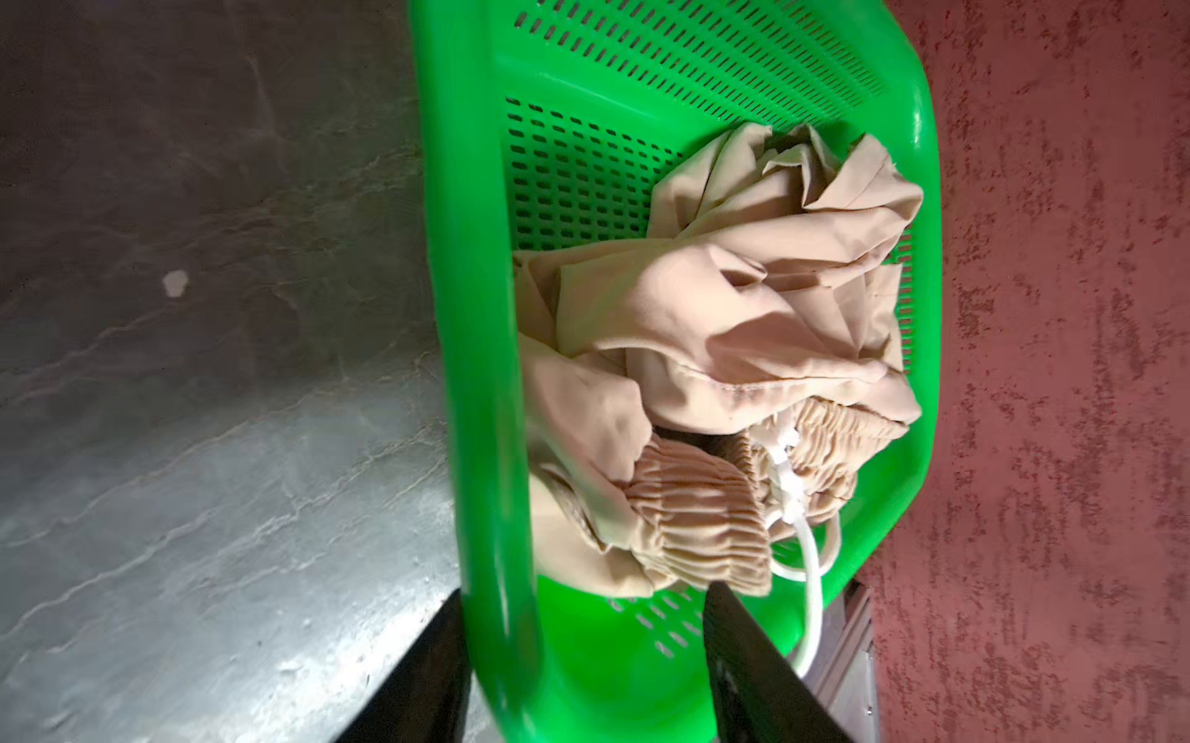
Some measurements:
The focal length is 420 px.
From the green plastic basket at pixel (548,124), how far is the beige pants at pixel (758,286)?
12.1 cm.
